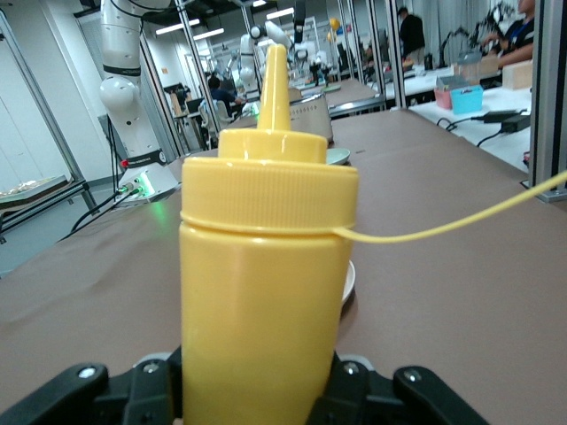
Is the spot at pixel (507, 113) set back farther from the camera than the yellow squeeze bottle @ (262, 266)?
yes
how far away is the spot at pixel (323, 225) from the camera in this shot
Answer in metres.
0.082m
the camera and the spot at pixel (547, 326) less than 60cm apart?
yes
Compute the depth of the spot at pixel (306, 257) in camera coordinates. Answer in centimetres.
8.1cm
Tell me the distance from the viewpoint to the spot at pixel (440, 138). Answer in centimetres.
101.3cm
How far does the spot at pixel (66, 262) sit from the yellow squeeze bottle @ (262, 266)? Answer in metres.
0.902m
